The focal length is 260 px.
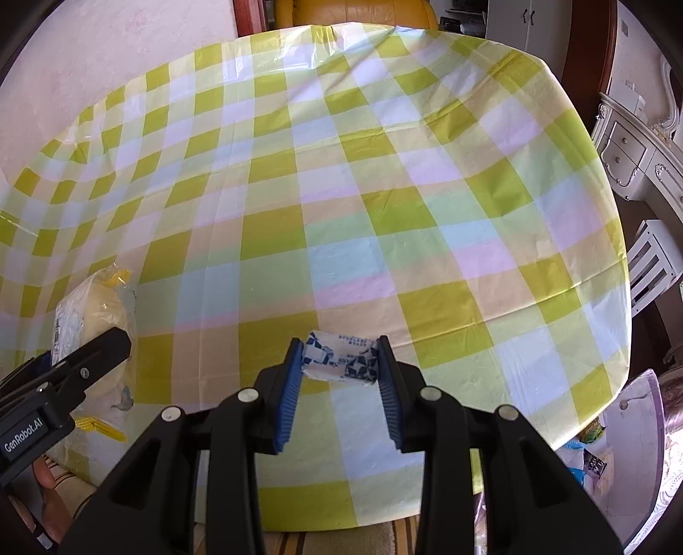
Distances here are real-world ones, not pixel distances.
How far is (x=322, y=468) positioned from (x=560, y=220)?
0.906 feet

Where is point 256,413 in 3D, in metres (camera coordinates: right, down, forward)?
(-0.026, 0.041, 0.072)

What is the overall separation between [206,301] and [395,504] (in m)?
0.191

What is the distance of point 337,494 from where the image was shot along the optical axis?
4.40 inches

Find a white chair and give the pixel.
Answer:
(653, 265)

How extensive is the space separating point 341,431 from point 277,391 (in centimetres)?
7.4

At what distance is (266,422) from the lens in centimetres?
7.0

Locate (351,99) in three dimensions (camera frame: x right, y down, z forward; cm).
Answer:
(1.6, -26.2, 31.5)

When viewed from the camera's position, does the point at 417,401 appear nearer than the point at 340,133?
Yes

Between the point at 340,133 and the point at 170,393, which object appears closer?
the point at 170,393

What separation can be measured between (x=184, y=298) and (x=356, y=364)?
155 millimetres

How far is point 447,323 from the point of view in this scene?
16.6cm

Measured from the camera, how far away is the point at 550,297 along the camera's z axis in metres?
0.168

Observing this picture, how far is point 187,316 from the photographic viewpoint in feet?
0.582

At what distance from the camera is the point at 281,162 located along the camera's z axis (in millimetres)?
280

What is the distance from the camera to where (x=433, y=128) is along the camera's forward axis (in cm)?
26.9

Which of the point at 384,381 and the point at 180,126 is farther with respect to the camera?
the point at 180,126

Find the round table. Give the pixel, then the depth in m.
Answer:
[384,179], 0.248 m

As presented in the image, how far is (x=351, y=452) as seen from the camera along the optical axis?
126 millimetres
